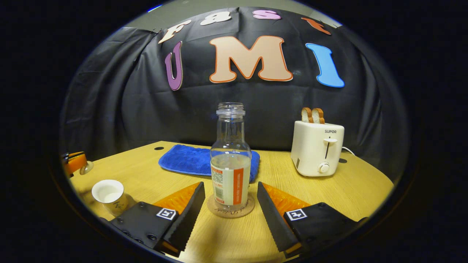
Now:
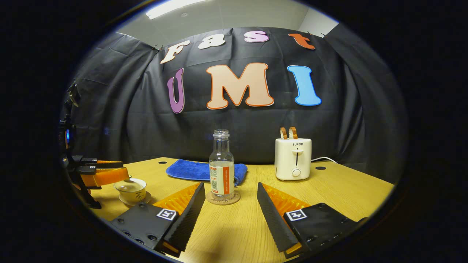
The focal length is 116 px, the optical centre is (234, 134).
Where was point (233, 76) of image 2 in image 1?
[242, 47]
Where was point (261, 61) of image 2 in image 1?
[276, 34]
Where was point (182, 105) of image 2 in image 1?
[181, 80]
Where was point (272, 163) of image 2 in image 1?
[289, 150]
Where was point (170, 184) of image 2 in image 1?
[164, 180]
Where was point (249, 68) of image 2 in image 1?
[262, 40]
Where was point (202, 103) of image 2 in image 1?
[204, 76]
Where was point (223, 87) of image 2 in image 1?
[230, 58]
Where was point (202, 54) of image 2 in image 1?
[204, 29]
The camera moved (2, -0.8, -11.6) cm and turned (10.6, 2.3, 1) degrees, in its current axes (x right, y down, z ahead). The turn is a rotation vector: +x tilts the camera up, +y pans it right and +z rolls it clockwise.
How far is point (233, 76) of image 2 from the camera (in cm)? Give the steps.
Same point in image 1: (242, 47)
Lens distortion: too large to triangulate
Estimated depth ≈ 60.7 cm
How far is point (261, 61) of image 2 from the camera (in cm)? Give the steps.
Same point in image 1: (276, 34)
Lens distortion: too large to triangulate
Estimated depth ≈ 56.9 cm
